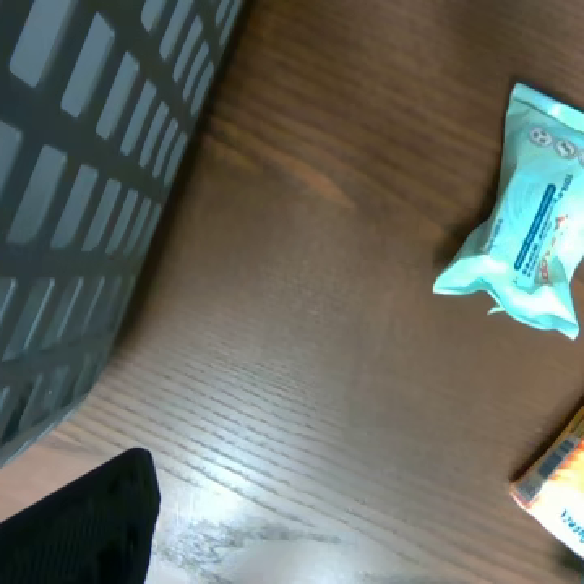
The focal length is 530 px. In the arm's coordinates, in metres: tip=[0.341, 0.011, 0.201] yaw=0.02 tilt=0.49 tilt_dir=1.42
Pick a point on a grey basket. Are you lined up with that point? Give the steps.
Grey basket: pixel (26, 99)
Where the gripper would land: (336, 361)
Error right in the picture ≈ -0.074 m
Error up in the picture ≈ 0.077 m
Picture right, in the arm's axes = (cos(yaw), sin(yaw)) = (cos(0.02), sin(0.02)) = (1.000, 0.020)
Picture up, in the arm's axes = (-sin(yaw), cos(yaw)) = (-0.020, 1.000)
Move = error right × picture right + error up × picture up = -0.074 × (1.000, 0.020) + 0.077 × (-0.020, 1.000) = (-0.076, 0.076) m
Target = tip + move = (0.341, 0.011) + (-0.076, 0.076) = (0.265, 0.087) m
Distance to move = √((-0.076)² + 0.076²) = 0.107 m
Lined up (within 0.02 m)? 0.107 ≥ 0.02, so no
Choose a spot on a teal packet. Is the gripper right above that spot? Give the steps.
Teal packet: pixel (573, 159)
Where the gripper would land: (336, 361)
Error right in the picture ≈ 0.125 m
Error up in the picture ≈ 0.111 m
Picture right, in the arm's axes = (cos(yaw), sin(yaw)) = (cos(0.02), sin(0.02)) = (1.000, 0.020)
Picture up, in the arm's axes = (-sin(yaw), cos(yaw)) = (-0.020, 1.000)
Move = error right × picture right + error up × picture up = 0.125 × (1.000, 0.020) + 0.111 × (-0.020, 1.000) = (0.123, 0.114) m
Target = tip + move = (0.341, 0.011) + (0.123, 0.114) = (0.464, 0.125) m
Distance to move = √(0.123² + 0.114²) = 0.168 m
Lined up (within 0.02 m)? 0.168 ≥ 0.02, so no
